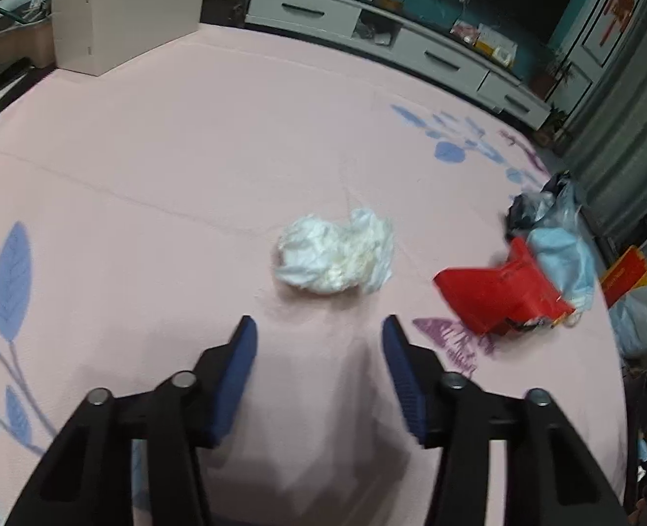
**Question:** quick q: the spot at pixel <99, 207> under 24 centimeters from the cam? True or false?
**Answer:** True

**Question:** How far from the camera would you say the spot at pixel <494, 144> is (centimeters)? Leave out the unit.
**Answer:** 32.8

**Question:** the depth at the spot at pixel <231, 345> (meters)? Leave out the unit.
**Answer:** 0.095

